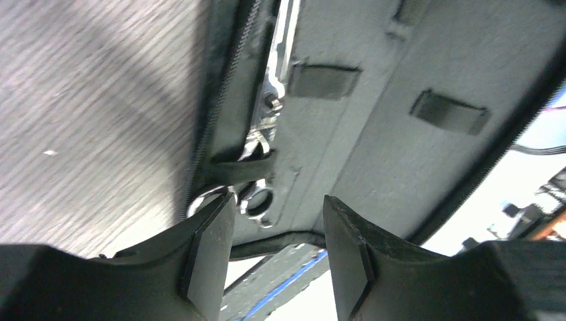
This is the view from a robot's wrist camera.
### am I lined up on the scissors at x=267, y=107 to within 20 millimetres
No

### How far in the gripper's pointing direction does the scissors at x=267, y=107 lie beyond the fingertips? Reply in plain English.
26 millimetres in the pointing direction.

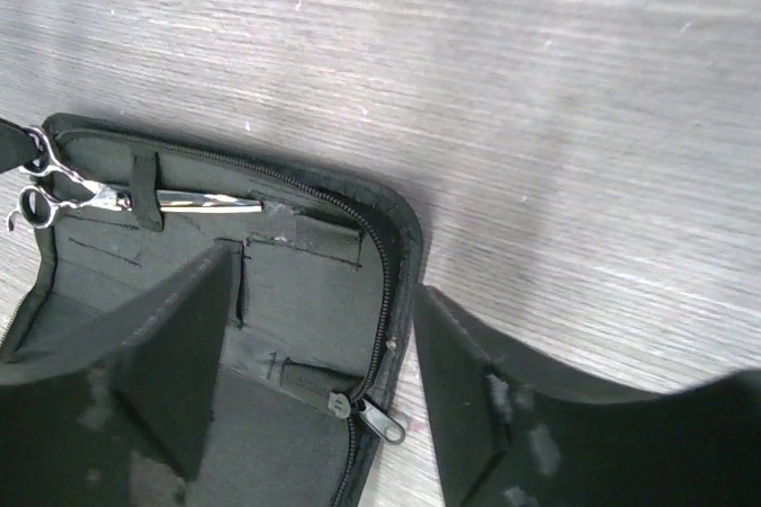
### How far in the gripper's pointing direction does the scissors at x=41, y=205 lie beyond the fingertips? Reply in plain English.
105 millimetres in the pointing direction.

